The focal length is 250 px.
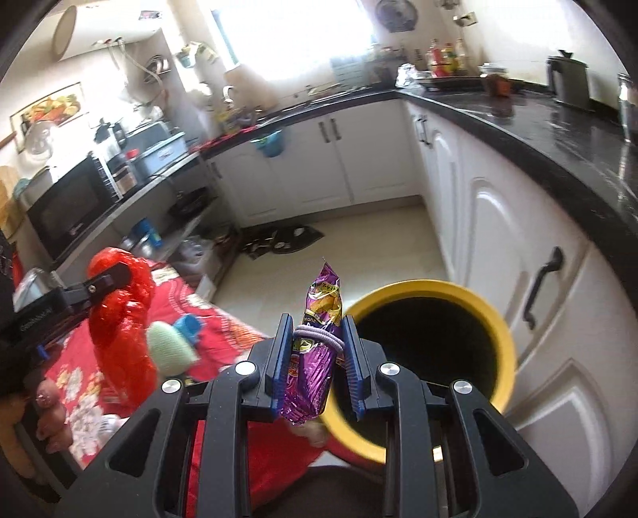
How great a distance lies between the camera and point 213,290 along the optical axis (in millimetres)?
1350

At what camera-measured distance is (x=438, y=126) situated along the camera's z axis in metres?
0.557

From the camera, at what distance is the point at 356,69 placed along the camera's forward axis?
1289 millimetres

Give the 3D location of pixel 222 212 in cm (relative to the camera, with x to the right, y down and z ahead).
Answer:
(-68.5, -35.8, 165.0)

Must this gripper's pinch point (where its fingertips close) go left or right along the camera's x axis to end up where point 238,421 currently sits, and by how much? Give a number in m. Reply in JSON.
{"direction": "left", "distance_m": 0.022}

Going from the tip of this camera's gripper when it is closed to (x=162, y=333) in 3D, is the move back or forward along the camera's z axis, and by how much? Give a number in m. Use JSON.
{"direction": "forward", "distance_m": 0.148}

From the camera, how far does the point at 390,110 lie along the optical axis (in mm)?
1048

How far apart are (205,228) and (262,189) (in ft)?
1.767

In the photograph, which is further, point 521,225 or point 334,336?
point 521,225

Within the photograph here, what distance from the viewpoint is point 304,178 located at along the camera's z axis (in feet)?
4.660

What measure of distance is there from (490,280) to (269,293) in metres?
1.074

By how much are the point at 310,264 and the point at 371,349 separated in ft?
4.125

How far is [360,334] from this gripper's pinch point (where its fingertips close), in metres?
0.265

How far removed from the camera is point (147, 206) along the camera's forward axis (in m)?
1.340

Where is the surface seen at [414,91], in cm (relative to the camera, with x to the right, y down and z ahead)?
(37.0, -64.9, 70.6)

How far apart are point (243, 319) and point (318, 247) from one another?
1.979ft

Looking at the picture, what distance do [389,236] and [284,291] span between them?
0.638 metres

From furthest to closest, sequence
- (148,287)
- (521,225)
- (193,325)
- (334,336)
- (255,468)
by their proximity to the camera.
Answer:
(193,325) → (521,225) → (255,468) → (148,287) → (334,336)

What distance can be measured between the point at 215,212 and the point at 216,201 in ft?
0.522

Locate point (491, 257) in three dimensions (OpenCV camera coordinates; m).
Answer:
(0.322, -0.009, 0.370)

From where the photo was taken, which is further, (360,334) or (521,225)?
(360,334)

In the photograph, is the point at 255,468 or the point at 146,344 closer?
the point at 146,344

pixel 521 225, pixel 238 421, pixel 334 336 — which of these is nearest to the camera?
pixel 238 421

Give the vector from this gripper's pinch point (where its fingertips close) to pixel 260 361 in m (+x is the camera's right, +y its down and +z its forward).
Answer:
(-0.022, 0.001, -0.044)

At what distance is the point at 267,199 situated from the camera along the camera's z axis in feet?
5.143

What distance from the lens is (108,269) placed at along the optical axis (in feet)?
0.435

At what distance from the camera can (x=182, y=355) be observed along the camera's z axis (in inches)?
10.81
